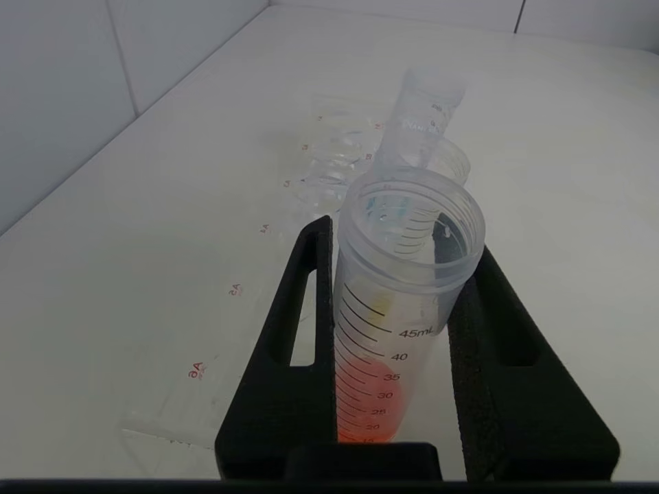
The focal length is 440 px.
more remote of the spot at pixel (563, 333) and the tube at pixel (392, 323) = The spot at pixel (563, 333).
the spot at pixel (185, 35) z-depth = 487 millimetres.
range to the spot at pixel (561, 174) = 381 millimetres.
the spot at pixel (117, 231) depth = 308 millimetres.
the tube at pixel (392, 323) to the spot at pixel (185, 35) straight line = 490 millimetres.
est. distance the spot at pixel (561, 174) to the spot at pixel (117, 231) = 361 millimetres.
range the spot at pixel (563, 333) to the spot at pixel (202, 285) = 219 millimetres.
